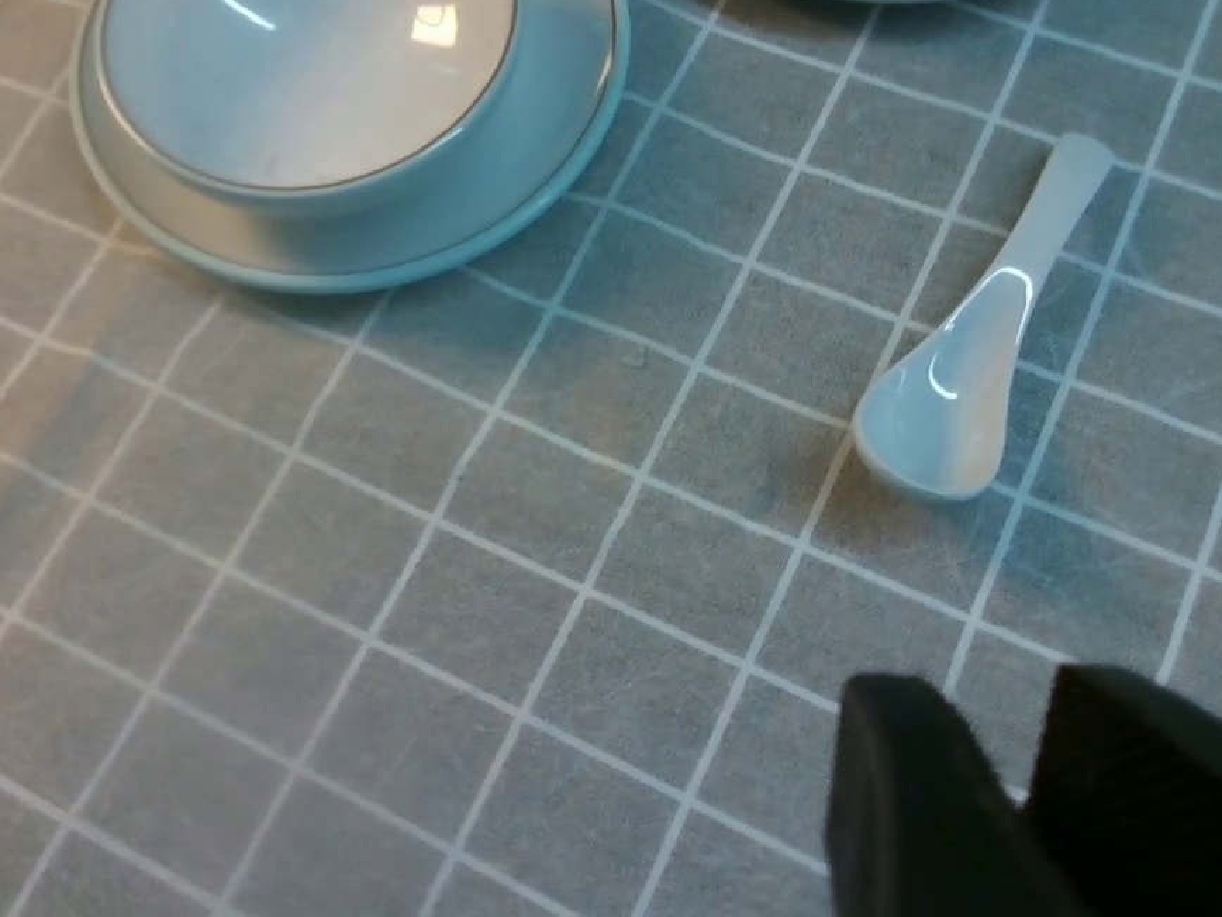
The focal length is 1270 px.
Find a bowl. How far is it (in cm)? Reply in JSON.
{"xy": [348, 69], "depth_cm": 37.5}
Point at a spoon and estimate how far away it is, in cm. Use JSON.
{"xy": [929, 419], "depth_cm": 34.8}
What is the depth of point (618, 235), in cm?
40.0
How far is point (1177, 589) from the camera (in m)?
0.34
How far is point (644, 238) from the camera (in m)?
0.40
